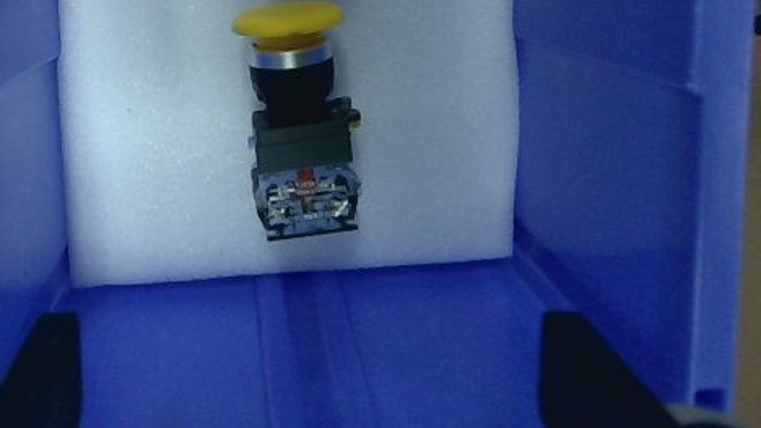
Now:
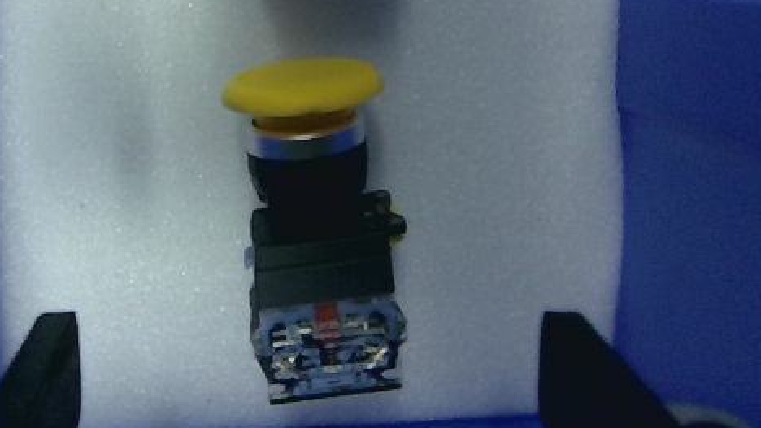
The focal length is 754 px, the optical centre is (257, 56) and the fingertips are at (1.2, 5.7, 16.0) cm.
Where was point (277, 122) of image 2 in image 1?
[270, 42]
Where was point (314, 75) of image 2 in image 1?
[296, 12]
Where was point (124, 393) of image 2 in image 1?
[160, 247]
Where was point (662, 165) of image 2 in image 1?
[545, 77]
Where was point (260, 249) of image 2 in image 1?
[260, 133]
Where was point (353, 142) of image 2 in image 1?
[324, 57]
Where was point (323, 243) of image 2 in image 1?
[303, 127]
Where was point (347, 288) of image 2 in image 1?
[319, 159]
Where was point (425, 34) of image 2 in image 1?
out of view
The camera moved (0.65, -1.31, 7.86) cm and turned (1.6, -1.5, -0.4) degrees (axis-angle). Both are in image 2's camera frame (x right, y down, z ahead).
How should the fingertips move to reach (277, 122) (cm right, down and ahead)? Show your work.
In image 1: (270, 42)
Lens distortion: small
Without the rotation = (270, 42) rotated by (-1.6, 1.5, 0.4) degrees = (290, 63)
Shift in y = 63 − 122 = -59 px
Pixels from centre = 63 − 56 = 7 px
Depth = (focal length × move down − pixels from centre × move ahead) ÷ shift = (754 × (-1.31) − 7 × 7.86) ÷ (-59) = (-987.74 − 55.02) ÷ (-59) = -1042.76 ÷ (-59) = 17.7 cm
Right of the camera = (x − centre x) × depth ÷ focal length = (277 − 257) × 17.7 ÷ 754 = 0.5 cm
Down from the camera = (y − centre y) × depth ÷ focal length = (122 − 56) × 17.7 ÷ 754 = 1.5 cm
From the fingertips = (right, down, depth) − fingertips = (0.5, 1.5, 17.7) − (1.2, 5.7, 16.0) = (-0.7, -4.2, 1.7) cm
Between the fingers? no
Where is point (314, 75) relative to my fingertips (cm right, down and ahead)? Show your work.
In image 1: (296, 12)
Lens distortion: small
Without the rotation = (296, 12) rotated by (-1.6, 1.5, 0.4) degrees = (316, 33)
Shift in y = 33 − 75 = -42 px
Pixels from centre = 33 − 56 = -23 px
Depth = (focal length × move down − pixels from centre × move ahead) ÷ shift = (754 × (-1.31) − (-23) × 7.86) ÷ (-42) = (-987.74 − (-180.78)) ÷ (-42) = -806.96 ÷ (-42) = 19.2 cm
Right of the camera = (x − centre x) × depth ÷ focal length = (314 − 257) × 19.2 ÷ 754 = 1.5 cm
Down from the camera = (y − centre y) × depth ÷ focal length = (75 − 56) × 19.2 ÷ 754 = 0.5 cm
From the fingertips = (right, down, depth) − fingertips = (1.5, 0.5, 19.2) − (1.2, 5.7, 16.0) = (0.3, -5.2, 3.2) cm
Between the fingers? no
